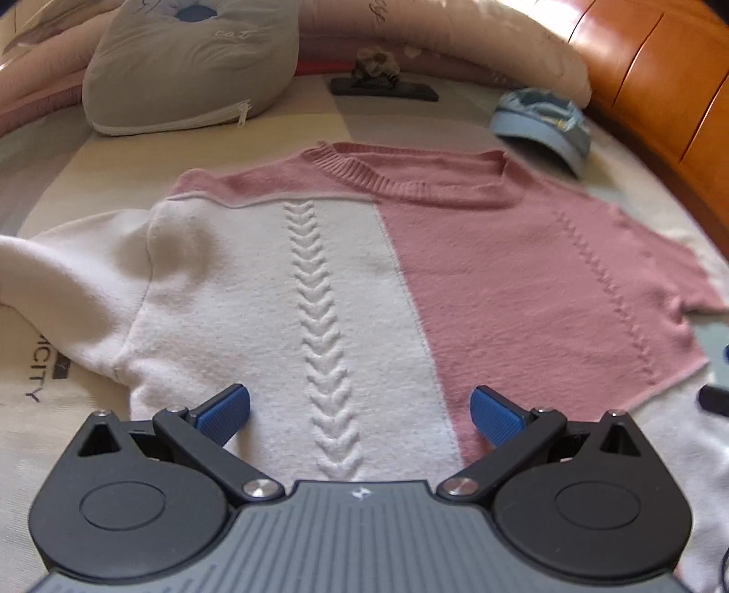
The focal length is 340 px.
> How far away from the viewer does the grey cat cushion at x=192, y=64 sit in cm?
28.1 cm
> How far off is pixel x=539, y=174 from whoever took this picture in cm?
32.0 cm
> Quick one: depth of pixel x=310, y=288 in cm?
19.3 cm
